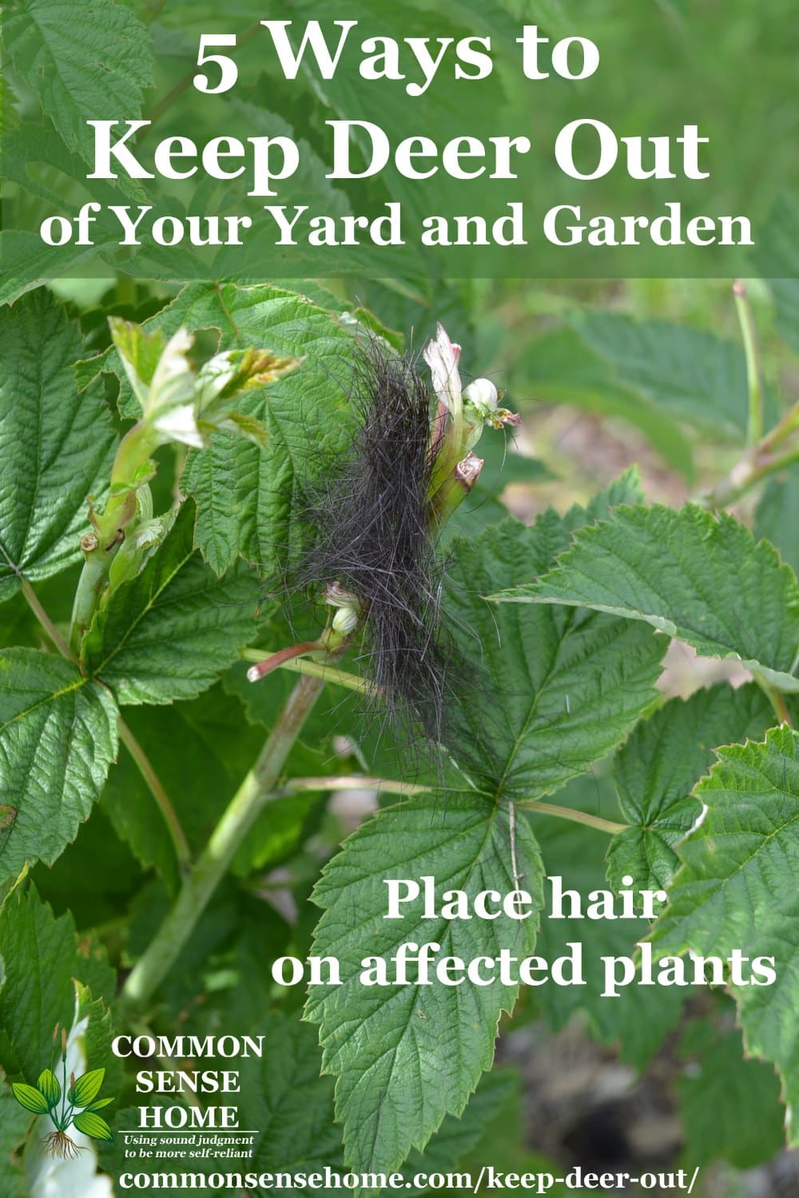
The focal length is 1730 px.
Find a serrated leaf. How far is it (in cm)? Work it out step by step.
Location: (413, 1022)
Edge pixels: (371, 1169), (449, 795)
Size in pixels = √((449 − 371)² + (1169 − 795)²) = 382 px
True size ≈ 7.7 cm
Distance from the camera = focal length × true size / size in pixels = 1730 × 7.7 / 382 = 34.9 cm
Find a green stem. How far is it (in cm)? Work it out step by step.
Location: (222, 846)
Edge pixels: (131, 1004), (318, 678)
Size in pixels = √((318 − 131)² + (1004 − 678)²) = 376 px
True size ≈ 8.5 cm
Distance from the camera = focal length × true size / size in pixels = 1730 × 8.5 / 376 = 39.1 cm
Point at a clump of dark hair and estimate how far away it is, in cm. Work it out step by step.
Location: (387, 539)
Edge pixels: (373, 338), (401, 723)
Size in pixels = √((401 − 373)² + (723 − 338)²) = 386 px
True size ≈ 7.8 cm
Distance from the camera = focal length × true size / size in pixels = 1730 × 7.8 / 386 = 35.0 cm
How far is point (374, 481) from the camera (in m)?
0.345
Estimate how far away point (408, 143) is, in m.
0.412
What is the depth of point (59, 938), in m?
0.369
